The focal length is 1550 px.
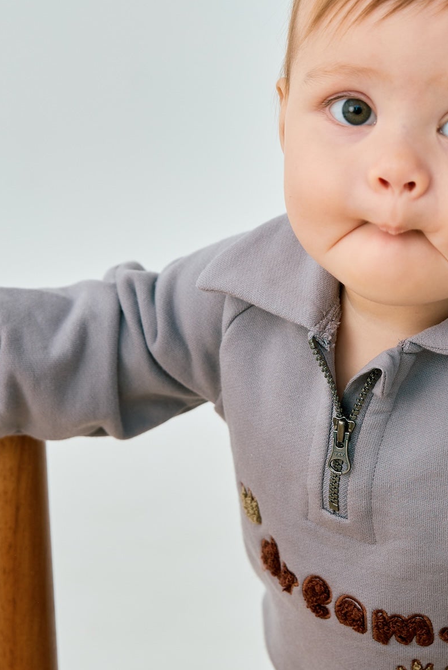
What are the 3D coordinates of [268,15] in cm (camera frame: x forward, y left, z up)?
(175, -5, 36)

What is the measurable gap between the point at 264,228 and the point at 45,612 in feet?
0.73

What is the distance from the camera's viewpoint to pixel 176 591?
179 cm

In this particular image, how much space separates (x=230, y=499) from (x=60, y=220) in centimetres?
38

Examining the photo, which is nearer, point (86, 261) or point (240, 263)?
point (240, 263)

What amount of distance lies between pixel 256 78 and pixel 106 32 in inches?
7.4

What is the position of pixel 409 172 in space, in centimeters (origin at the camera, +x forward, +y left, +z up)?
(63, -8, 7)

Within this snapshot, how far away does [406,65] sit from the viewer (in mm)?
633

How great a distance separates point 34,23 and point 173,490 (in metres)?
0.57

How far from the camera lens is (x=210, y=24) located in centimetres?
180

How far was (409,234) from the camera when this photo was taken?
0.65 m

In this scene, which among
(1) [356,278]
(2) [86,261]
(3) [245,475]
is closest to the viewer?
(1) [356,278]

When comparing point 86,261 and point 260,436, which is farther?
point 86,261

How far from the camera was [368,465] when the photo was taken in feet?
2.39

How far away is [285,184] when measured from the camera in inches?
26.8

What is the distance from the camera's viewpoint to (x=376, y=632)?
29.9 inches

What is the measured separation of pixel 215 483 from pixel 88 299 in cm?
109

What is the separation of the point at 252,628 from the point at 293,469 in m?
1.03

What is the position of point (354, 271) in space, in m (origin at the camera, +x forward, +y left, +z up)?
(0.66, -0.06, 0.03)

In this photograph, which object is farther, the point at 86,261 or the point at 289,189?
the point at 86,261

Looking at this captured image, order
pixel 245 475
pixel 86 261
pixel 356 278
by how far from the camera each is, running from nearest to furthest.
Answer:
1. pixel 356 278
2. pixel 245 475
3. pixel 86 261

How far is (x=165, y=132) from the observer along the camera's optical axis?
1.80m

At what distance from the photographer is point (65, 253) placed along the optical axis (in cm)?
175
